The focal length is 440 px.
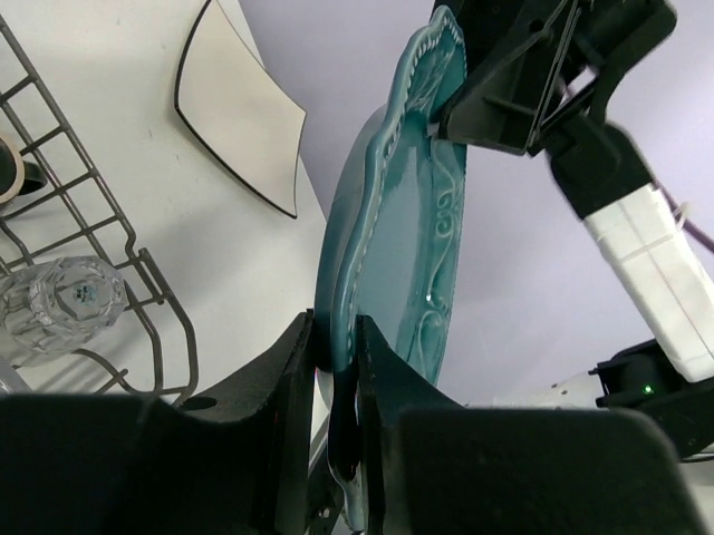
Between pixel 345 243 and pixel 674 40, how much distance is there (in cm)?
63.1

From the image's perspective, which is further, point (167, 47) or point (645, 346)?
point (167, 47)

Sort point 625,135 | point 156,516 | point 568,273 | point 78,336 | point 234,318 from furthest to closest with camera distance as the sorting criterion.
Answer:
point 568,273
point 234,318
point 625,135
point 78,336
point 156,516

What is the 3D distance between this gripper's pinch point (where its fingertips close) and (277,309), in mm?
413

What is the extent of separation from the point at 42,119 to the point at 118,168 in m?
0.066

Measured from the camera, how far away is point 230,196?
1.709ft

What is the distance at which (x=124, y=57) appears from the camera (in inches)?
16.74

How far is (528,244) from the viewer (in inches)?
27.15

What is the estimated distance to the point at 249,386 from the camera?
3.32 inches

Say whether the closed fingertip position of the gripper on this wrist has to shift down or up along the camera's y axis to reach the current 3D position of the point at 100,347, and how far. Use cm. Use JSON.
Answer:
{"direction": "down", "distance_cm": 4.2}

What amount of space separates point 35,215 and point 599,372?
0.522 m

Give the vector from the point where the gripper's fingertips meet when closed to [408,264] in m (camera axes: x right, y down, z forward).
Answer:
(0.036, -0.021, 0.095)

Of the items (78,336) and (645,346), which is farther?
(645,346)

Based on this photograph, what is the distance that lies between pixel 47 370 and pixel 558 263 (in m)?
0.664

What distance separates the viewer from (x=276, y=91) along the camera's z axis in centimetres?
64.5

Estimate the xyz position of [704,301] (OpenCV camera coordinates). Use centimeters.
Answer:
(28.0, 2.5, 34.6)

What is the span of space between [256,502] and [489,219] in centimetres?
68.1

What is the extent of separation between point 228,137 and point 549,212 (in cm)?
47.4

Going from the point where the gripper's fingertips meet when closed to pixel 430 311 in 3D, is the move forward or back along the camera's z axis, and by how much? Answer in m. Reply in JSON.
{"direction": "forward", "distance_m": 0.118}

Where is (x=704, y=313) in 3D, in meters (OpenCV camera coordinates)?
(0.282, 0.035, 0.349)

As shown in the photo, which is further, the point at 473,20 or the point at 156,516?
the point at 473,20

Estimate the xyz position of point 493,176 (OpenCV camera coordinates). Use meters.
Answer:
(0.212, -0.144, 0.668)

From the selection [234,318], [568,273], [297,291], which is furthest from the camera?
[568,273]

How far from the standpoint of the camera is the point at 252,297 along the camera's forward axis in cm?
51.3

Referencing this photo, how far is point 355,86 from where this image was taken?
2.243ft

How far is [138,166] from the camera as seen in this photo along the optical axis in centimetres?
41.0

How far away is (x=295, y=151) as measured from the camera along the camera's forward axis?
0.655 meters
